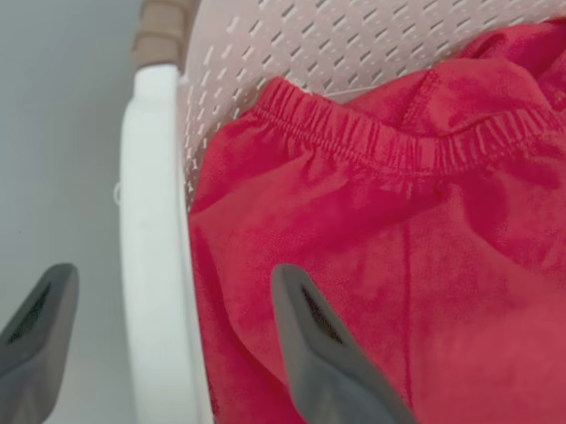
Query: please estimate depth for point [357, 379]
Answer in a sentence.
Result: The distance from the camera to point [357, 379] is 7.4cm.
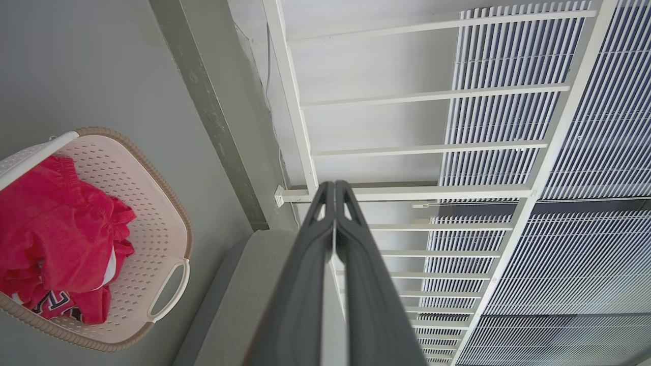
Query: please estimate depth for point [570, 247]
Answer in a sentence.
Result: The distance from the camera to point [570, 247] is 107.1cm.
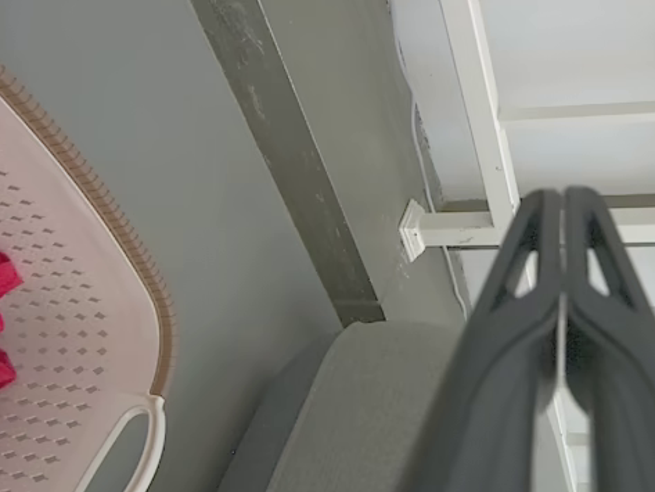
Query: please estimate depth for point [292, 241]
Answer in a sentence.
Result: The distance from the camera to point [292, 241] is 91.8cm.
